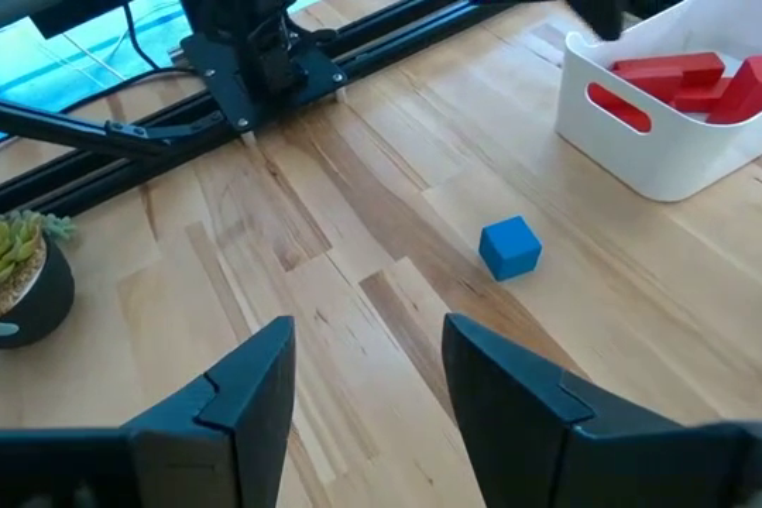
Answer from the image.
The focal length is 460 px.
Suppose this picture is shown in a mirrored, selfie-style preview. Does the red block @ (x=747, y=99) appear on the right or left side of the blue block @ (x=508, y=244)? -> Left.
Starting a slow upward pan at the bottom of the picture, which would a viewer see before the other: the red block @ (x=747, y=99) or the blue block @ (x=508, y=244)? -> The blue block.
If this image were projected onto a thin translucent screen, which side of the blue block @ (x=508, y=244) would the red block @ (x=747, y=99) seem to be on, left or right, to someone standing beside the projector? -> Right.
